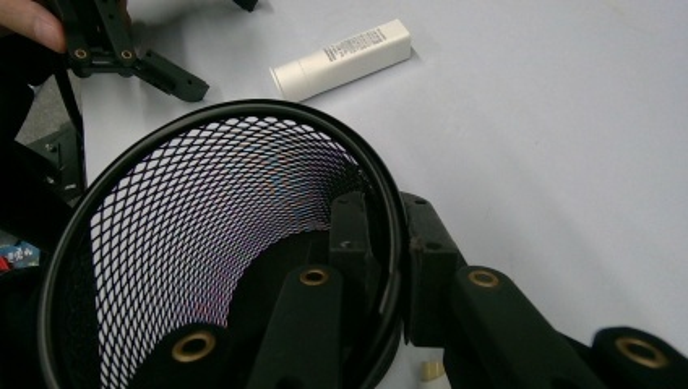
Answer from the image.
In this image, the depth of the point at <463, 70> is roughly 221 millimetres.
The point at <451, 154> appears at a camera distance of 196 millimetres.
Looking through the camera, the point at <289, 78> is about 209 millimetres away.
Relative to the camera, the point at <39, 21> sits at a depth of 199 millimetres.
